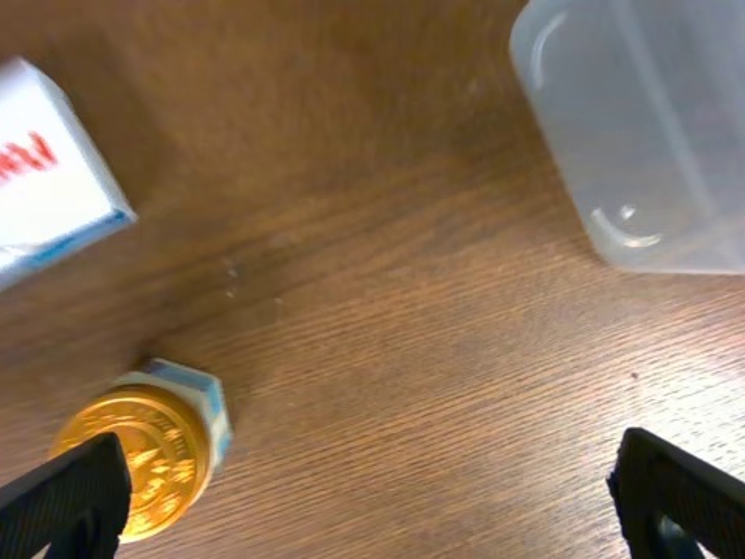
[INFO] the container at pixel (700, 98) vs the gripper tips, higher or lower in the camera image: higher
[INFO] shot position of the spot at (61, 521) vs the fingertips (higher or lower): lower
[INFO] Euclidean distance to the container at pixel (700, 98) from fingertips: 21.5 centimeters
